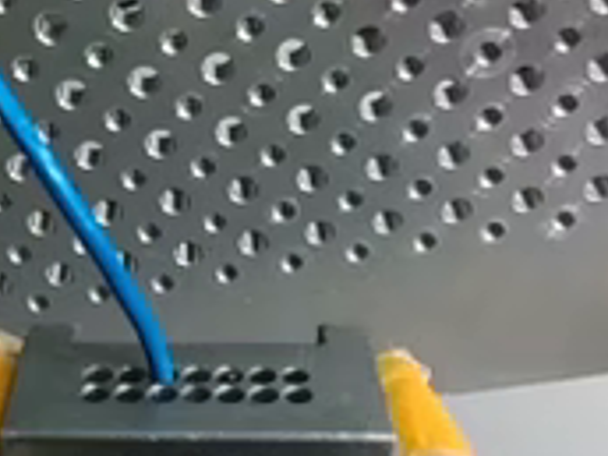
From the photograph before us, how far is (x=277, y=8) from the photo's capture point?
0.891 feet

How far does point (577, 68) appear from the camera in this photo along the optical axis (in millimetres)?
292

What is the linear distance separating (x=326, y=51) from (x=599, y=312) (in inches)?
5.15

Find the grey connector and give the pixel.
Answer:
(189, 383)

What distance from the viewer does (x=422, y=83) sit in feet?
0.950

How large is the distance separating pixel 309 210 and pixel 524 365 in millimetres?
98

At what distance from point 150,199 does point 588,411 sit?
0.692 ft

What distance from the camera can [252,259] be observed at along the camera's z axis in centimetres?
32.1

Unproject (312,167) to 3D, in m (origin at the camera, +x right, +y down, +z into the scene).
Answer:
(0.002, -0.017, 0.307)

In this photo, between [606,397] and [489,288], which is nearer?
[489,288]

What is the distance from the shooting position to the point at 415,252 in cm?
32.5

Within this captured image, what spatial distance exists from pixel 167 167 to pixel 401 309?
0.090 meters

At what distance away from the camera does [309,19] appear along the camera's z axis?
27.4 centimetres

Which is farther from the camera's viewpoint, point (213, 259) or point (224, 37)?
point (213, 259)

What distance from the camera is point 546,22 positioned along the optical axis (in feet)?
0.928

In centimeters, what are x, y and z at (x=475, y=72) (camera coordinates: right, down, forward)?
(4.5, -4.1, 28.9)

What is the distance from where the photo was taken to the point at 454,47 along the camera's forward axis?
0.284 meters

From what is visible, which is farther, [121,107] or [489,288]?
[489,288]
